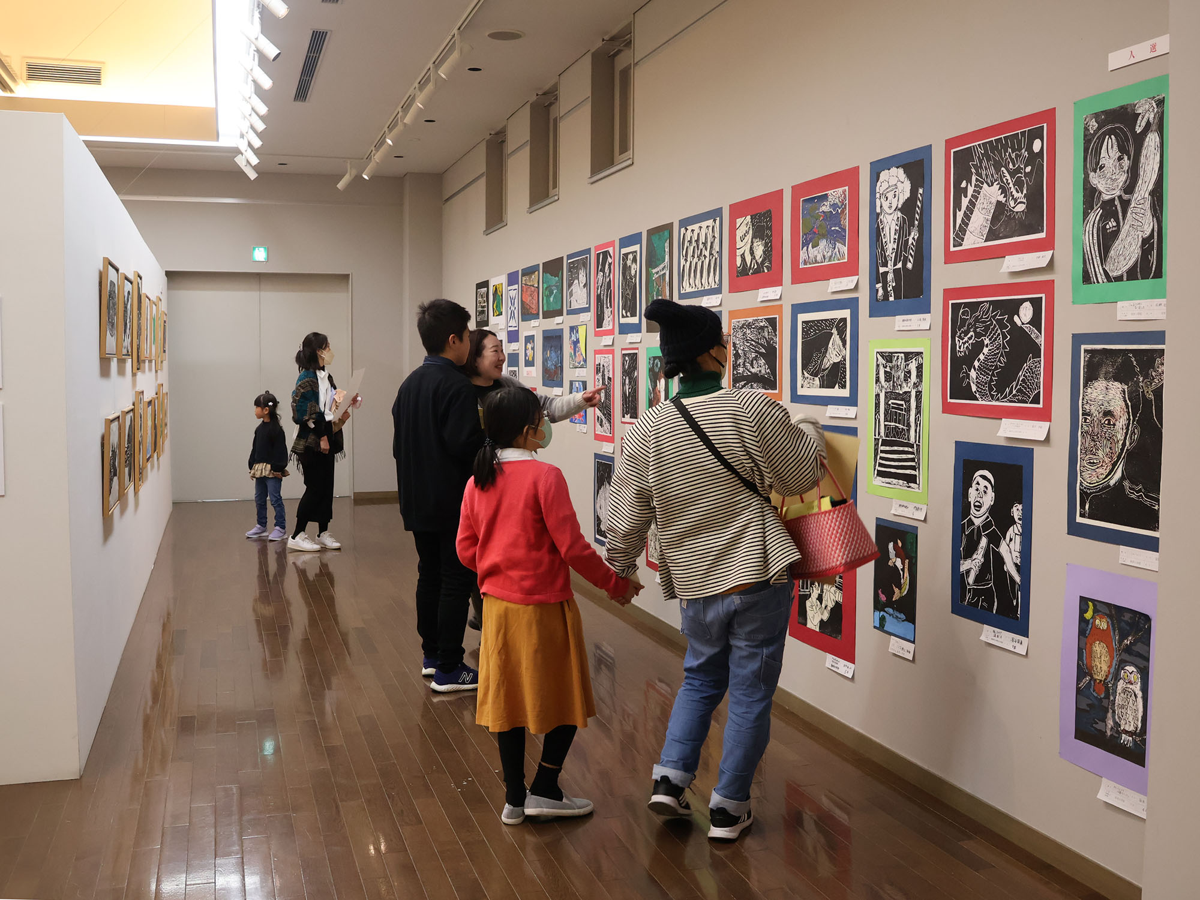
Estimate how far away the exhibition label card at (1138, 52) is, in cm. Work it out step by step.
Opposite edges: (1107, 63), (1169, 43)
True size ≈ 17.6 cm
Apparent size = √((1169 - 1107)² + (63 - 43)²) = 65 px
Focal length ≈ 1020 px
Distance = focal length · true size / apparent size = 1020 · 17.6 / 65 = 276.2 cm
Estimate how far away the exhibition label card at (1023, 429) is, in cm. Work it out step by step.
Opposite edges: (999, 427), (1047, 431)
True size ≈ 15.0 cm
Apparent size = √((1047 - 999)² + (431 - 427)²) = 48 px
Distance = focal length · true size / apparent size = 1020 · 15.0 / 48 = 318.8 cm
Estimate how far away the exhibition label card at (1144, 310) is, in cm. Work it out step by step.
Opposite edges: (1116, 311), (1166, 308)
True size ≈ 13.4 cm
Apparent size = √((1166 - 1116)² + (311 - 308)²) = 50 px
Distance = focal length · true size / apparent size = 1020 · 13.4 / 50 = 273.4 cm
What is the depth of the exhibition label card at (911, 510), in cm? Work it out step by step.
Opposite edges: (891, 508), (926, 513)
True size ≈ 13.2 cm
Apparent size = √((926 - 891)² + (513 - 508)²) = 35 px
Distance = focal length · true size / apparent size = 1020 · 13.2 / 35 = 384.7 cm
